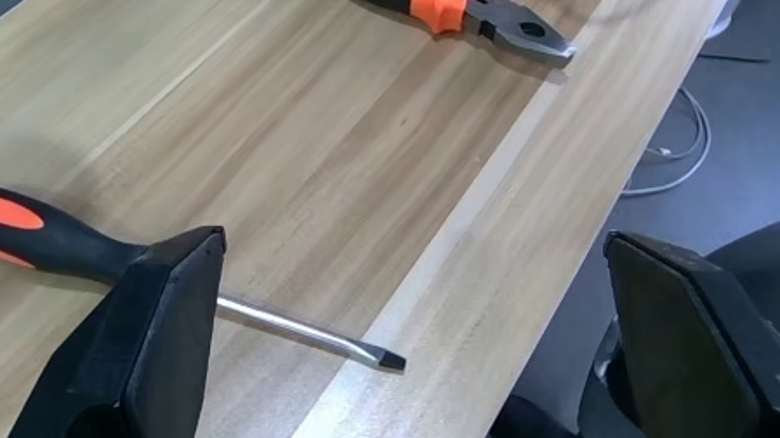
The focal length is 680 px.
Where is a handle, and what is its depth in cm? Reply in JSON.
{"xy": [9, 225], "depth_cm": 23.9}
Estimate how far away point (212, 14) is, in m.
0.330
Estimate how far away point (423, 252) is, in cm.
26.0
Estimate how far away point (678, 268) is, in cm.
10.0
